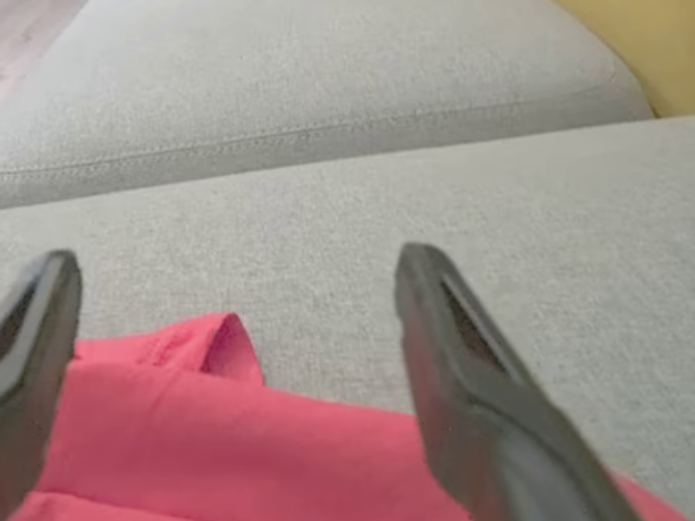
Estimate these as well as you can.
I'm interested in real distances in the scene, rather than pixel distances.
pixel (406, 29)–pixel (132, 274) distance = 16.0 inches
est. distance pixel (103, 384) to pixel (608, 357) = 6.6 inches
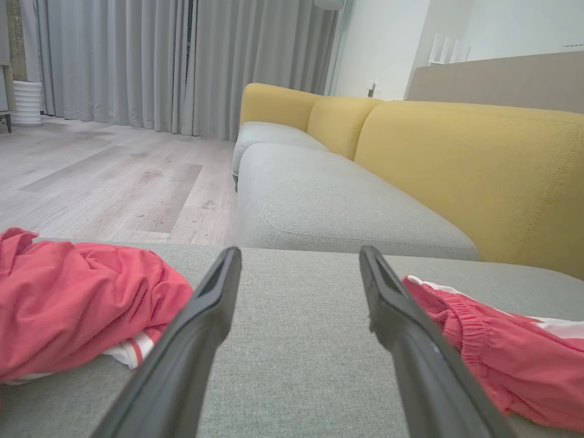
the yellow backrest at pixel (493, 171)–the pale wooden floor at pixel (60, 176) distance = 74.7 inches
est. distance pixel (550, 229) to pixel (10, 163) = 92.5 inches
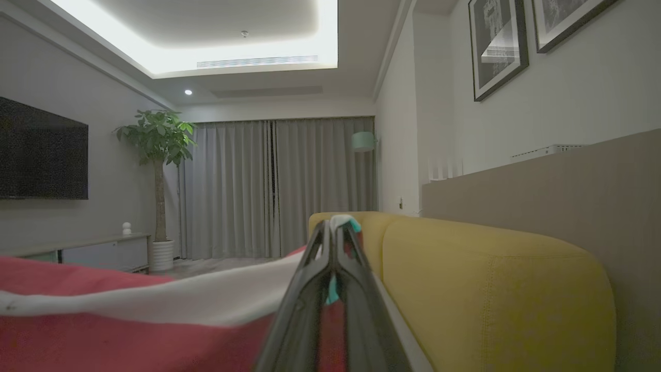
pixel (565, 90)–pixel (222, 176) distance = 146.5 inches
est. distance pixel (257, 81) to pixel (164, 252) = 93.5 inches
